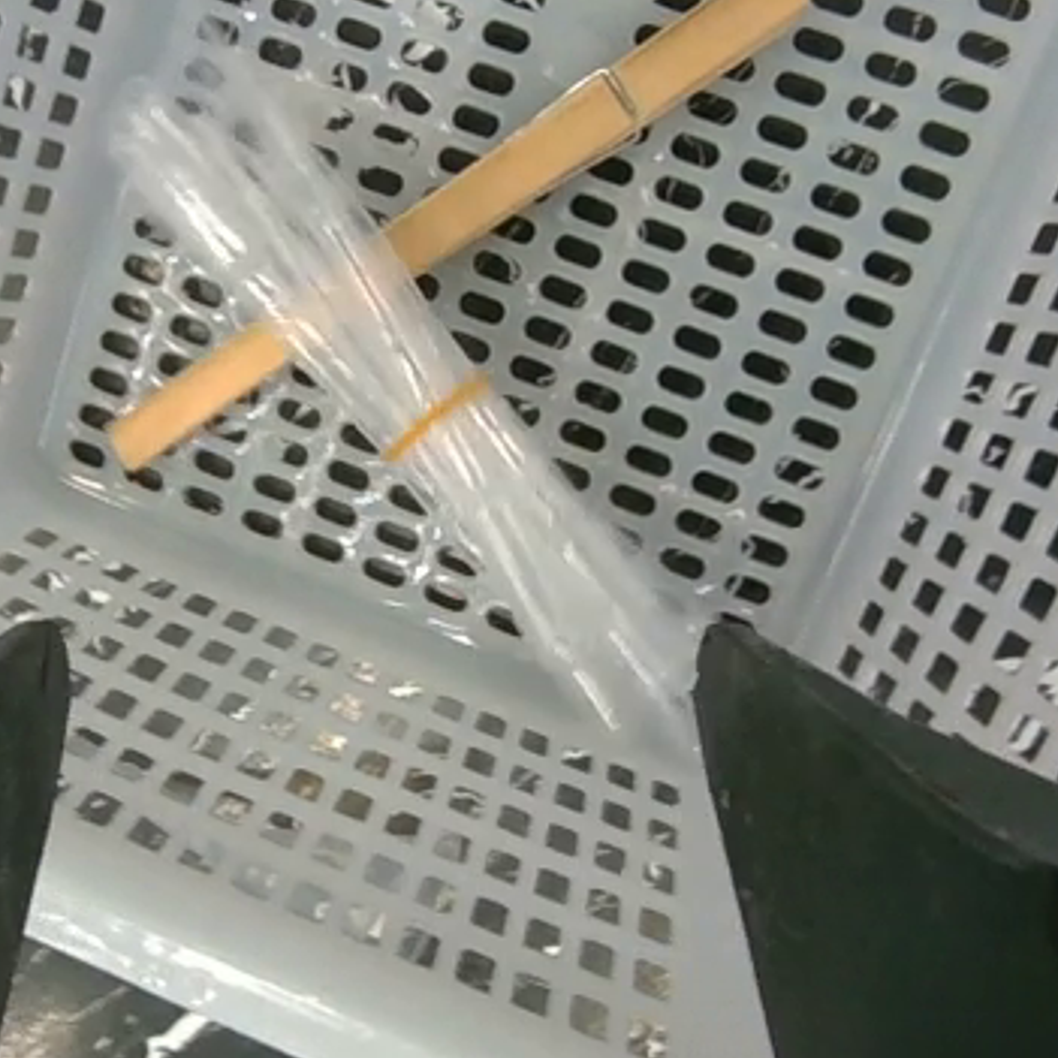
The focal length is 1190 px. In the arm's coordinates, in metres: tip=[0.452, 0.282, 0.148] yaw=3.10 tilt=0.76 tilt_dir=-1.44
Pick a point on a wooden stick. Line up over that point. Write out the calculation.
Wooden stick: pixel (622, 88)
Going straight down, the gripper lands at: (475, 512)
Gap right in the picture ≈ 0.031 m
Gap up in the picture ≈ 0.088 m
Picture right, in the arm's axes = (cos(yaw), sin(yaw)) = (cos(3.10), sin(3.10)) = (-0.999, 0.042)
Picture up, in the arm's axes = (-sin(yaw), cos(yaw)) = (-0.042, -0.999)
Move = gap right × picture right + gap up × picture up = 0.031 × (-0.999, 0.042) + 0.088 × (-0.042, -0.999) = (-0.035, -0.087) m
Goal = tip + move = (0.452, 0.282) + (-0.035, -0.087) = (0.417, 0.195) m
Distance to move = √((-0.035)² + (-0.087)²) = 0.094 m
Lined up before moving (within 0.02 m)? 0.094 ≥ 0.02, so no
